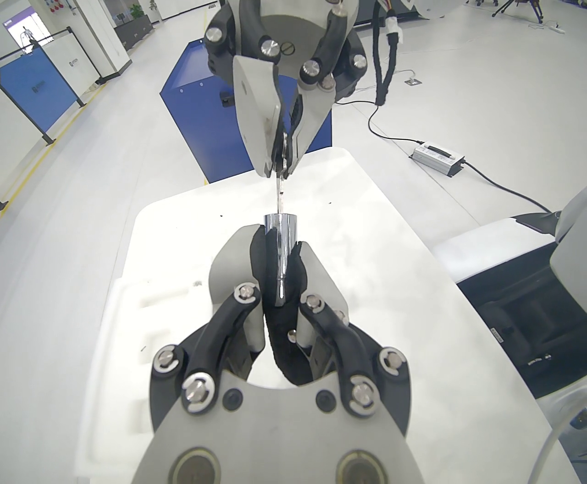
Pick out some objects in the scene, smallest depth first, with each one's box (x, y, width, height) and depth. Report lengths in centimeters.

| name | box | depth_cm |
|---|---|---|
| white foam tray | [75, 267, 137, 216] | 37.1 |
| blue partition panel | [161, 40, 171, 142] | 50.2 |
| silver power adapter | [411, 142, 53, 35] | 121.5 |

